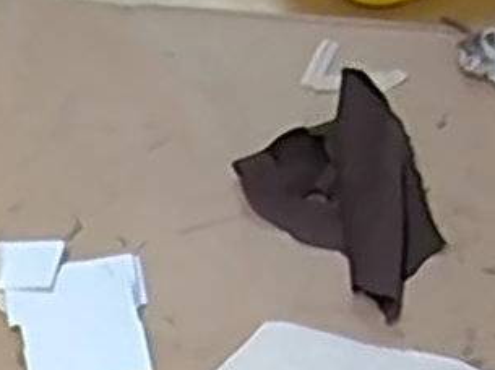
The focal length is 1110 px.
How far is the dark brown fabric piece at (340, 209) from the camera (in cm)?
51.4
